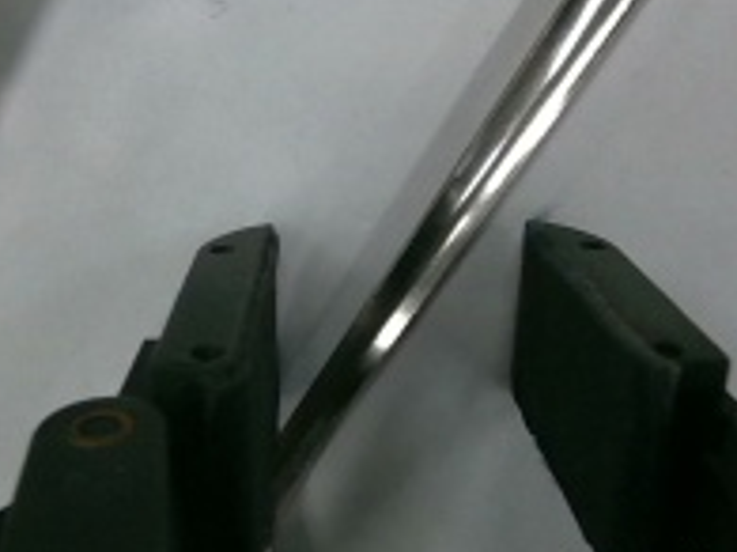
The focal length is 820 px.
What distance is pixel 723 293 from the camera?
0.365ft

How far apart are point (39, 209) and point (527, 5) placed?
0.227 feet

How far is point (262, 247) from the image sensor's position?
0.316 feet

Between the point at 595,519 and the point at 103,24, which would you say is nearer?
the point at 595,519

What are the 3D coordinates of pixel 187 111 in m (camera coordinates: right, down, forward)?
(-0.024, -0.022, 0.105)

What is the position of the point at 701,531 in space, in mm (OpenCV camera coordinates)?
(27, 21, 69)

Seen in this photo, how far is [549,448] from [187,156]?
57mm

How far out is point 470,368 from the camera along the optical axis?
0.112 metres

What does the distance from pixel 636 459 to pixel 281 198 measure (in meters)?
0.056

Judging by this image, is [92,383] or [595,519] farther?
[92,383]

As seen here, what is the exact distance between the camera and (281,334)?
0.110 m

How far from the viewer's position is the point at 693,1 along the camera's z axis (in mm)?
106

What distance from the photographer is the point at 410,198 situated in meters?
0.108

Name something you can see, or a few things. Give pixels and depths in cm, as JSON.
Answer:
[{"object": "shiny handle", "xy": [553, 66], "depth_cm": 10.6}]

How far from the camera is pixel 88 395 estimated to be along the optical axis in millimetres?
110

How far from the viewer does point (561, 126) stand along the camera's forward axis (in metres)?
0.107
